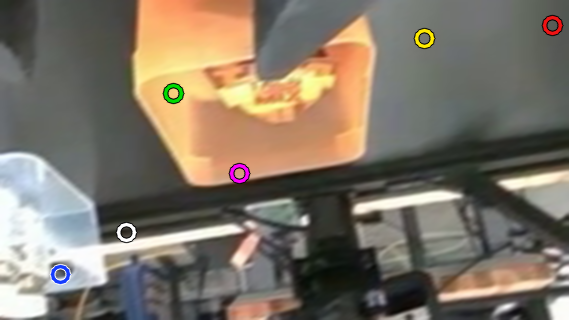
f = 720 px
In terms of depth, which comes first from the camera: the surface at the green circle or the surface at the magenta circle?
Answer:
surface at the green circle
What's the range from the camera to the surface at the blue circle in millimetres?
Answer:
734
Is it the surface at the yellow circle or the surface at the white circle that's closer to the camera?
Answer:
surface at the yellow circle
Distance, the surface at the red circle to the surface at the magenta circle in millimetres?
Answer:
245
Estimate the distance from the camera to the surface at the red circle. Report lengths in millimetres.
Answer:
532
